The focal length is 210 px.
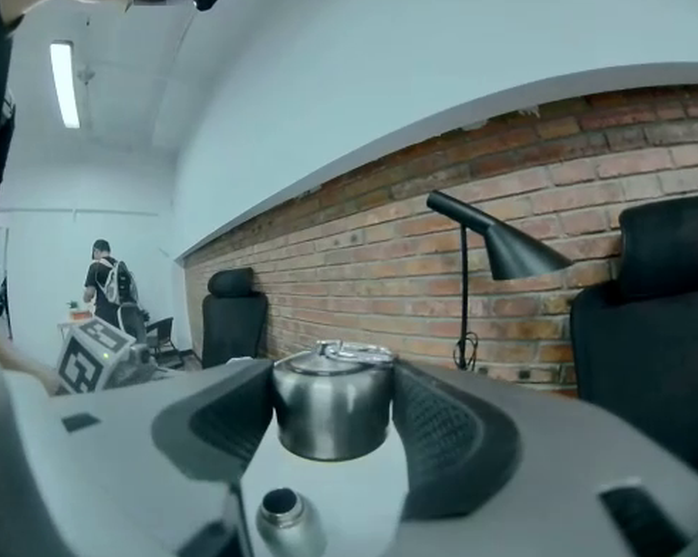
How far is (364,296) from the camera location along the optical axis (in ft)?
2.428

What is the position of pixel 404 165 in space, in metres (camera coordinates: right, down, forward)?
(0.177, -0.344, 0.602)

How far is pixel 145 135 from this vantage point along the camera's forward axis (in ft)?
6.252

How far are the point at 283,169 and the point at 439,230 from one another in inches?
24.39

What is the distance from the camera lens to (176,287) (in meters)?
2.642

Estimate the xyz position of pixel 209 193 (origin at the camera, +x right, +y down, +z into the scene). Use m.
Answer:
(-1.065, -0.635, 1.360)

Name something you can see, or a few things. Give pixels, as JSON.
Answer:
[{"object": "lid", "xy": [326, 360]}]

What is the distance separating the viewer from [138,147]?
203.4 cm

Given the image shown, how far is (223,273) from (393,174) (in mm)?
1148

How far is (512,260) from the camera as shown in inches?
13.03

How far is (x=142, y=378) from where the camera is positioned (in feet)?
0.582

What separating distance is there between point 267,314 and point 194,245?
1271 millimetres

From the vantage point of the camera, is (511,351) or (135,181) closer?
(511,351)

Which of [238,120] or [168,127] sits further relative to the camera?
[168,127]

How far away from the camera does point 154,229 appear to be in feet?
7.882

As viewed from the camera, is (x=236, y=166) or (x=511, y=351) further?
(x=236, y=166)

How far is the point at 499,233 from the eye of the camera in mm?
355

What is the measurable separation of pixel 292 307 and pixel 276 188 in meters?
0.549
